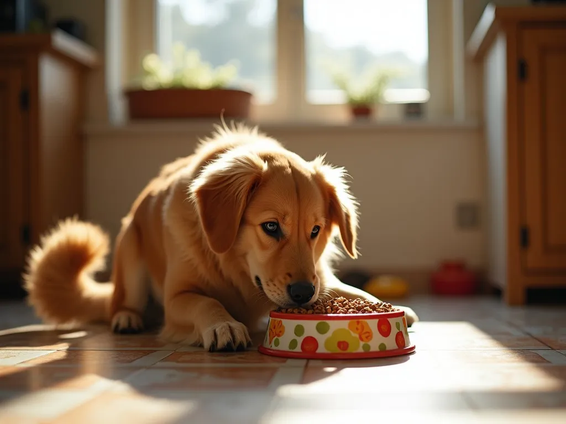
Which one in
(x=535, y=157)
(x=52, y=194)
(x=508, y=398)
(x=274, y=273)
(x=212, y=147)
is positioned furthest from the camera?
(x=52, y=194)

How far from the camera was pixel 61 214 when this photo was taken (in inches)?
150

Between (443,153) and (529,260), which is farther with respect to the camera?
(443,153)

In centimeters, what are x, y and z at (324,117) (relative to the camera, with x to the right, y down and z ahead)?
(26, -60, 424)

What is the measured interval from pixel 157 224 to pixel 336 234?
63 cm

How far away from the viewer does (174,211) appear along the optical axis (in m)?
2.13

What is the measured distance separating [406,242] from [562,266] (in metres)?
1.03

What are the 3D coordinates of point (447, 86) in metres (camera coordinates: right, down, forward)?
(1.04, -0.79, 4.19)

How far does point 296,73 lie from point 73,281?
2.27 metres

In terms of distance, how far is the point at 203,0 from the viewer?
4.38 m

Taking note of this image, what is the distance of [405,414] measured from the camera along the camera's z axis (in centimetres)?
113

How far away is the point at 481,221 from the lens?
381 centimetres

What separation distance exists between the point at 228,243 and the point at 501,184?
1.80m

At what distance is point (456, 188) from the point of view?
384 centimetres

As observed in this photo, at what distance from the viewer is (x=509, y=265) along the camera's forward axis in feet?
9.94

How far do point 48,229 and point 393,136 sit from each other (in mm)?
2007

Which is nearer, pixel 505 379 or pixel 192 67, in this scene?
pixel 505 379

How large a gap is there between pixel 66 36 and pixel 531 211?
8.79ft

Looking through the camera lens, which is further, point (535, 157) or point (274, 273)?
point (535, 157)

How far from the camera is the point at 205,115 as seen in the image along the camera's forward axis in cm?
398

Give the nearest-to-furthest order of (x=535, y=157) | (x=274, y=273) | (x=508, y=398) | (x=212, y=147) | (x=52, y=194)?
(x=508, y=398) → (x=274, y=273) → (x=212, y=147) → (x=535, y=157) → (x=52, y=194)

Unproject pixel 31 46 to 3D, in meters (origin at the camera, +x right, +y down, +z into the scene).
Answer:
(-1.34, -0.88, 3.55)

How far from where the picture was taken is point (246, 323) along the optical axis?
6.95ft
